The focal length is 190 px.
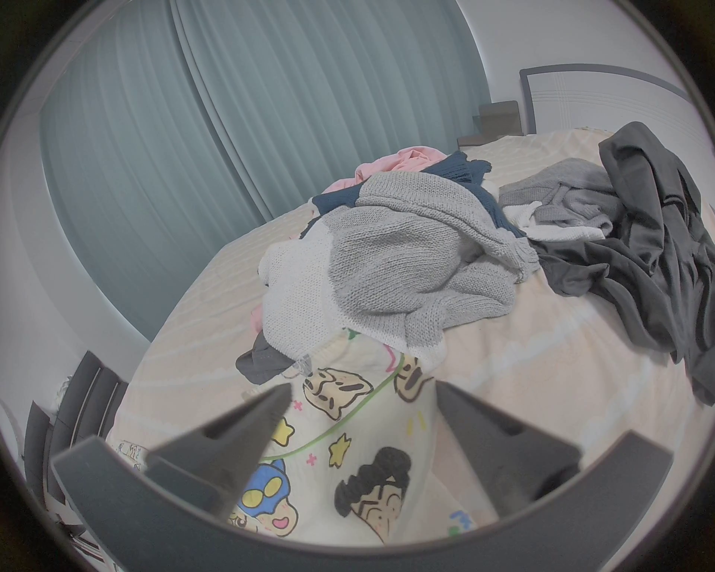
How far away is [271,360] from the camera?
13.8 centimetres

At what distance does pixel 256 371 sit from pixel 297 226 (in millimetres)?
520

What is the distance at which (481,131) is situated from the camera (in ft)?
3.203

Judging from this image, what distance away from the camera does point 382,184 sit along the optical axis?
0.165 m

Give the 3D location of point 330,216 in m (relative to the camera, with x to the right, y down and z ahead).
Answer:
(-0.025, -0.067, 0.179)

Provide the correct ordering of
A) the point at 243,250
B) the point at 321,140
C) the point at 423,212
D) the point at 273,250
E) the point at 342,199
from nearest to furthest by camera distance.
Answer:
the point at 423,212, the point at 273,250, the point at 342,199, the point at 243,250, the point at 321,140

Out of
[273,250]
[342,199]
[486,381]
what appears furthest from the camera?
[342,199]

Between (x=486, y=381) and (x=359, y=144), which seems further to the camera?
(x=359, y=144)

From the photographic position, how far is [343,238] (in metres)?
0.137

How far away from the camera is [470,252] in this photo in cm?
15.1

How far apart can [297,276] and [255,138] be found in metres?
1.092

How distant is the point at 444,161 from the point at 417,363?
20.9 cm

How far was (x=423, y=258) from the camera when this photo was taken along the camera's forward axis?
0.138m

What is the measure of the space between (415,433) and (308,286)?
4.35 inches

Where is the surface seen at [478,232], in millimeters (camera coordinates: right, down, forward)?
(94, -42, 133)

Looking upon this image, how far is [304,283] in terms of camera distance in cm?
13.0

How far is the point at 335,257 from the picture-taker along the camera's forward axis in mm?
129

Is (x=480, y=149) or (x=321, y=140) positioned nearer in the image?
(x=480, y=149)

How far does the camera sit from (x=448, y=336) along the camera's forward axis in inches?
5.62

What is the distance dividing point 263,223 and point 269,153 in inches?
15.47

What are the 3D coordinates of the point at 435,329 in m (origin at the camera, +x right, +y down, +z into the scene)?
(0.053, 0.029, 0.124)

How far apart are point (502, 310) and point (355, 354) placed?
0.408 ft

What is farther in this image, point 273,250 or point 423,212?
point 273,250
